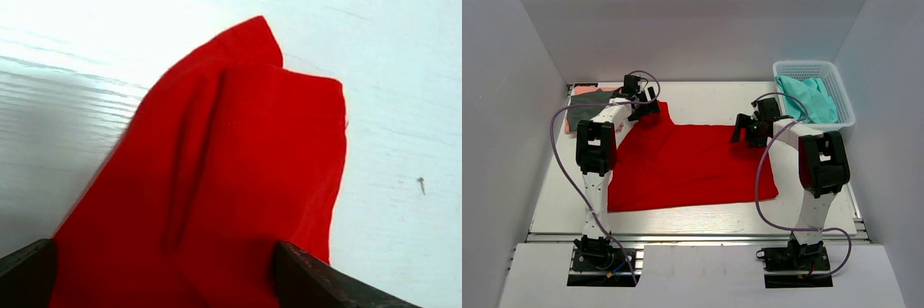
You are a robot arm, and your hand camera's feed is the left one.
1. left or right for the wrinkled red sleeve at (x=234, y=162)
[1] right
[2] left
[1] right
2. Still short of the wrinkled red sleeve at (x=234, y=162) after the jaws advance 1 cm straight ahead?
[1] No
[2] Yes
[2] Yes
